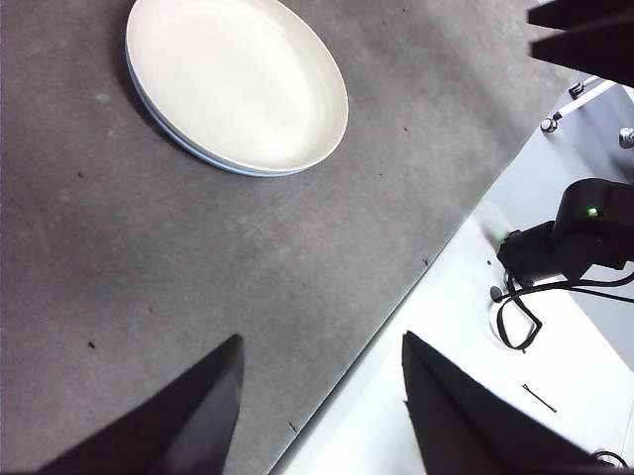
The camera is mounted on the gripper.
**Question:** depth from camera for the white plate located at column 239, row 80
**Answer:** ~42.4 cm.

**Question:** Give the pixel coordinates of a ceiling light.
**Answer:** There isn't a ceiling light in this view.

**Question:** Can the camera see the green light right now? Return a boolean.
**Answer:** True

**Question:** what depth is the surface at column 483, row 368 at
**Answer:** ~47.0 cm.

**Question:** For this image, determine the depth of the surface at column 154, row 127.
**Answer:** ~36.8 cm.

